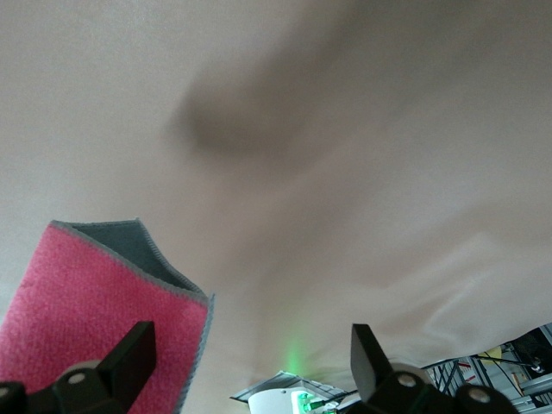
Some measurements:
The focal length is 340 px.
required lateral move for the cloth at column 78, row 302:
left
